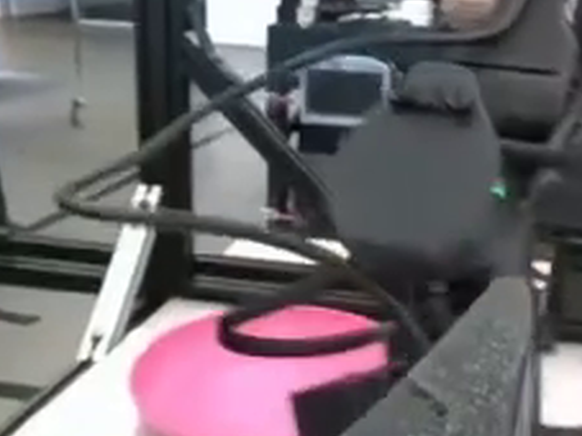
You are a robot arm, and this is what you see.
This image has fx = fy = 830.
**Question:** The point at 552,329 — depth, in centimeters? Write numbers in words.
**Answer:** Sixty-six centimetres.

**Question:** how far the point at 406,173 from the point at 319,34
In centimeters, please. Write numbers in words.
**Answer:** Two hundred thirty-six centimetres.

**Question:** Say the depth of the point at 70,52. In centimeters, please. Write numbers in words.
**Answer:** Four hundred eighty-four centimetres.

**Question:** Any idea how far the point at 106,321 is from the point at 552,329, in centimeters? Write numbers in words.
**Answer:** Thirty-five centimetres.

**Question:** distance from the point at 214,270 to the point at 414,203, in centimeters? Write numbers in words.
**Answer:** Fifty centimetres.

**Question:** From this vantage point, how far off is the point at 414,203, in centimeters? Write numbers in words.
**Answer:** Thirty centimetres.

